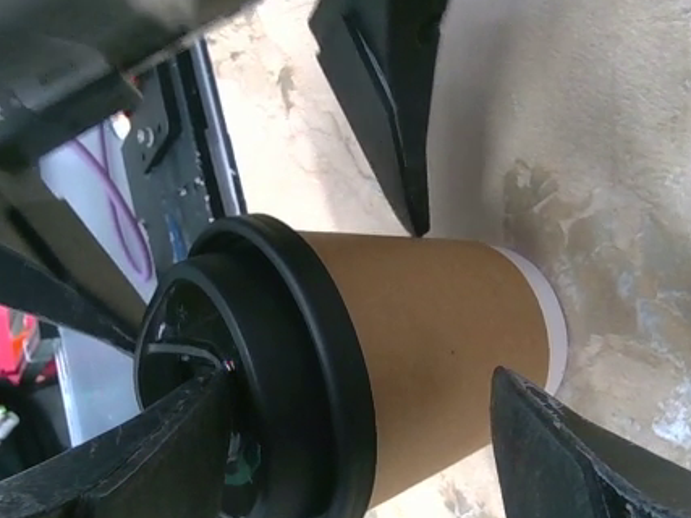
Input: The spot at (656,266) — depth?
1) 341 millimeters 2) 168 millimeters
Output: 2
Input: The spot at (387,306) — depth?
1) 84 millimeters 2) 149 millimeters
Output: 2
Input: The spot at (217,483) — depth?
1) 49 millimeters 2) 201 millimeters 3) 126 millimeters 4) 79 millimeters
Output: 3
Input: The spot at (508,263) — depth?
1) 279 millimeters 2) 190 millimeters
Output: 2
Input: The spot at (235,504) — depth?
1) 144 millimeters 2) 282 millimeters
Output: 1
